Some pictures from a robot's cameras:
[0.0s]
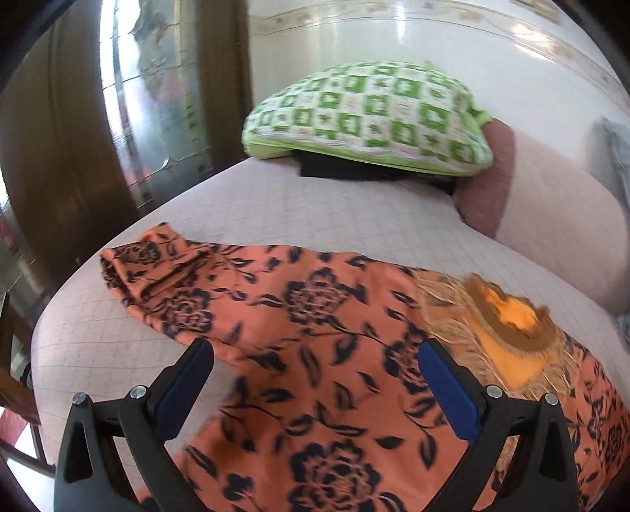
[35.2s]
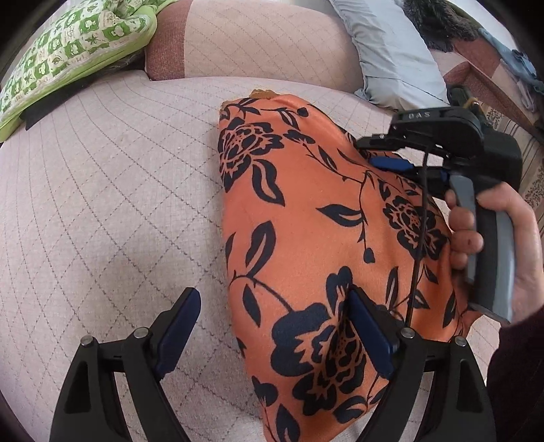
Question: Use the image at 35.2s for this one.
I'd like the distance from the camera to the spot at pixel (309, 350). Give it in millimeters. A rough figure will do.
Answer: 82 millimeters

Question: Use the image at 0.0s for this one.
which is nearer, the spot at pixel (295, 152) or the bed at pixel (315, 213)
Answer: the bed at pixel (315, 213)

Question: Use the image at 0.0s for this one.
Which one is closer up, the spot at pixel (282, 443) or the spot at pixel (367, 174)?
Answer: the spot at pixel (282, 443)

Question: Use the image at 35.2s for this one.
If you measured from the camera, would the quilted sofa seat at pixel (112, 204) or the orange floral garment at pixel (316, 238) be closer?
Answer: the orange floral garment

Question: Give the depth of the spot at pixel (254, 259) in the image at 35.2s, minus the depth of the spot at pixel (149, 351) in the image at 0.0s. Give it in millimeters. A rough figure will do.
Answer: -112 millimeters

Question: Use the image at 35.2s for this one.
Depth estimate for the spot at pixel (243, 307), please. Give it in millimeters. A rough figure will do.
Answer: 93 millimeters

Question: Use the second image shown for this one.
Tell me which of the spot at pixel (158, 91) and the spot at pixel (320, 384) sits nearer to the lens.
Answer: the spot at pixel (320, 384)

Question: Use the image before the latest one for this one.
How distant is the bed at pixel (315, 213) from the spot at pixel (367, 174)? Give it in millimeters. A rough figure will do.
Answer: 140 millimeters

